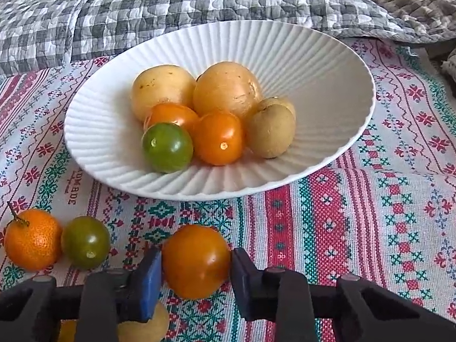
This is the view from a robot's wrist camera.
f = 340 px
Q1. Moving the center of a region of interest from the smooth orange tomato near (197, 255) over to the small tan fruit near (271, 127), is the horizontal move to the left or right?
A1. Right

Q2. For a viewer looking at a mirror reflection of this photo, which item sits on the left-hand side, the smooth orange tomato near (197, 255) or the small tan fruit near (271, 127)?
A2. The small tan fruit

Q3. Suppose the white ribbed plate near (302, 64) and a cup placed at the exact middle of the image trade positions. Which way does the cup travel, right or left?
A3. Right

